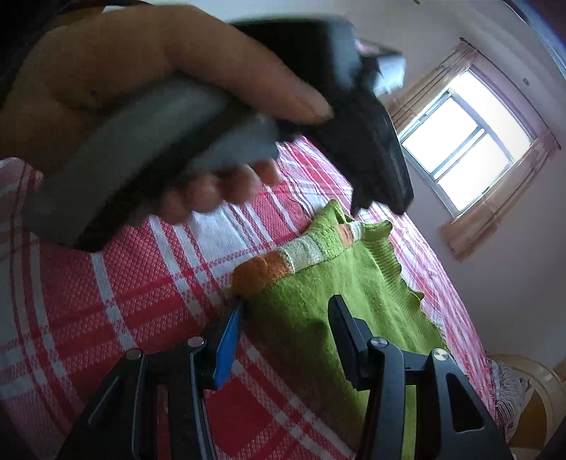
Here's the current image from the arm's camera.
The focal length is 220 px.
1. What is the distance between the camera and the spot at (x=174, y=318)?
~95 mm.
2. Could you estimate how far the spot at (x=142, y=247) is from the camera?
~103 mm.
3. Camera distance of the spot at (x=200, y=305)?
~108 mm.
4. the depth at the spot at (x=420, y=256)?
~635 mm.
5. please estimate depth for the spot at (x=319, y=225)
~213 mm.
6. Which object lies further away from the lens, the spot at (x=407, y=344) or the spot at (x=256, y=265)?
The spot at (x=407, y=344).
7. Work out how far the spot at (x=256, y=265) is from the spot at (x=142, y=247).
~67 mm.
